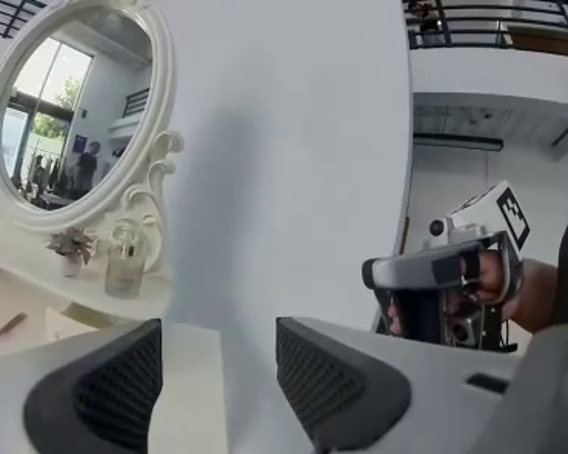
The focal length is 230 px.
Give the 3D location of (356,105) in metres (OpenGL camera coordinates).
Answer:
(0.192, 0.295, -0.551)

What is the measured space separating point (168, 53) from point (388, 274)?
56.1cm

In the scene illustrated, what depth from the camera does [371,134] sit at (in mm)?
531

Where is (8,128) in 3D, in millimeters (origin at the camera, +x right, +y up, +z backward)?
(-714, 265, -304)

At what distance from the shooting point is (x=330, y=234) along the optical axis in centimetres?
55.7

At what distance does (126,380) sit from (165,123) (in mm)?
480

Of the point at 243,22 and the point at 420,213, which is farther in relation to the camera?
the point at 420,213

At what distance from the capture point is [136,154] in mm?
382

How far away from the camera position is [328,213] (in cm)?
56.4

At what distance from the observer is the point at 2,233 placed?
0.925 ft

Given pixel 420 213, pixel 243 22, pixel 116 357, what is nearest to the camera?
pixel 116 357

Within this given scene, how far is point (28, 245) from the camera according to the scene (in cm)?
31.0

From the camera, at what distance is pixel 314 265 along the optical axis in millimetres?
566

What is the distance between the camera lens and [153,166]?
403 mm

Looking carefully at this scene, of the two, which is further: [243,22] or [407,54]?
[243,22]

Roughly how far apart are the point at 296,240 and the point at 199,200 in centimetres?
38.6

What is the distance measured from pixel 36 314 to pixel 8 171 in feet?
1.31

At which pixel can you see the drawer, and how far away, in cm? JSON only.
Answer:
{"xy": [65, 323], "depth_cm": 22.5}
